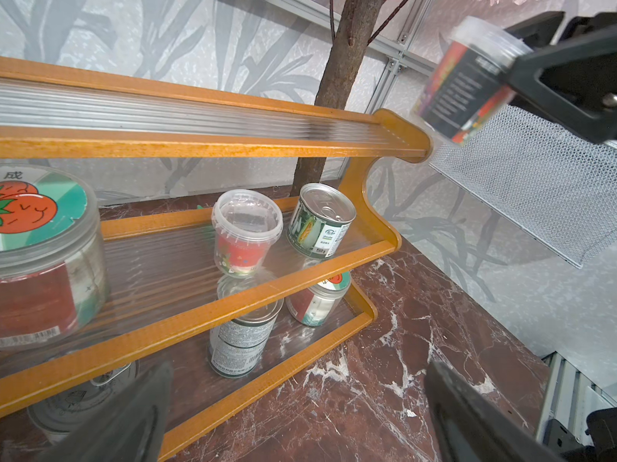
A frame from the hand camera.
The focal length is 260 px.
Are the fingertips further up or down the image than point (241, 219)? In the image, the fingertips appear further down.
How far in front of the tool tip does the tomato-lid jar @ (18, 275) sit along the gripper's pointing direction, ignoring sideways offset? 52 millimeters ahead.
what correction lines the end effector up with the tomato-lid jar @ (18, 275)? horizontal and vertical 149 millimeters to the left and 5 millimeters up, then it's aligned.
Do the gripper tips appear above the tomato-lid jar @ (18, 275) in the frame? No.
